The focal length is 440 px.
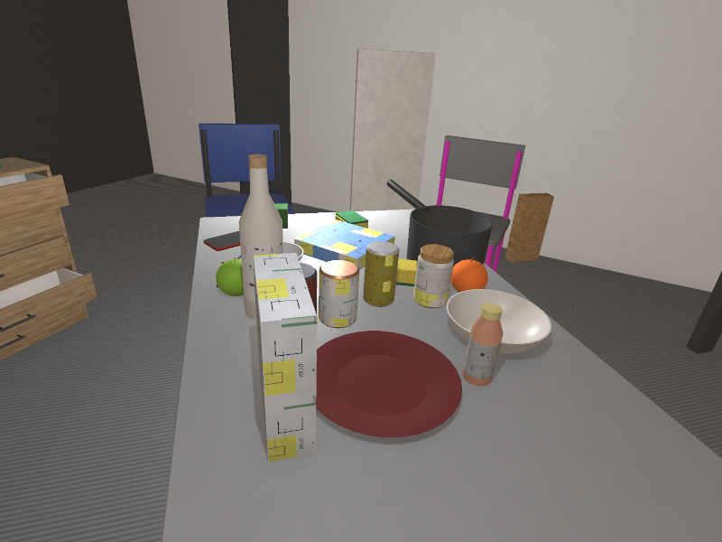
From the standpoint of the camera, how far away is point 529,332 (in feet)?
2.65

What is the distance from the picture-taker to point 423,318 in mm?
867

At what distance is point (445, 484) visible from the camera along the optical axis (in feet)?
1.74

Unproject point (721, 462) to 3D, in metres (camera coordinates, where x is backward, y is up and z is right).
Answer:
(-0.584, -0.257, 0.483)

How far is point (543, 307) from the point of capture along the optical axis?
2.46 meters

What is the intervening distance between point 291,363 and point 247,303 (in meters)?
0.36

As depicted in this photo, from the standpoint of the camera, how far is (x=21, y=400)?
5.308ft

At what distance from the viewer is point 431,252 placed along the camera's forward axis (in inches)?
34.14

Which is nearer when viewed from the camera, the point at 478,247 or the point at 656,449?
the point at 656,449

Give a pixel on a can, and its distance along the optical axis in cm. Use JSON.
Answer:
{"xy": [380, 273], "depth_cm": 85.7}

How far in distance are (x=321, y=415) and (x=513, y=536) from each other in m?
0.28

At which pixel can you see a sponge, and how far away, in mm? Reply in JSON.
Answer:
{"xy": [352, 219], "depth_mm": 1281}

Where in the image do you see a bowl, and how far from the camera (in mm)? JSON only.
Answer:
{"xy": [513, 320], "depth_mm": 849}

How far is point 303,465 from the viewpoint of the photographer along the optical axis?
21.40 inches

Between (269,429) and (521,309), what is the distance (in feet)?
1.79

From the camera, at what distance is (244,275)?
0.80 metres

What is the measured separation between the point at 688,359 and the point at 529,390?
6.320 ft

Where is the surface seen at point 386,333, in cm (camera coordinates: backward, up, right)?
(-78.1, -11.2, 4.6)

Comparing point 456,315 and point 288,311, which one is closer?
point 288,311

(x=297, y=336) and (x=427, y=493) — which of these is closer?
(x=297, y=336)
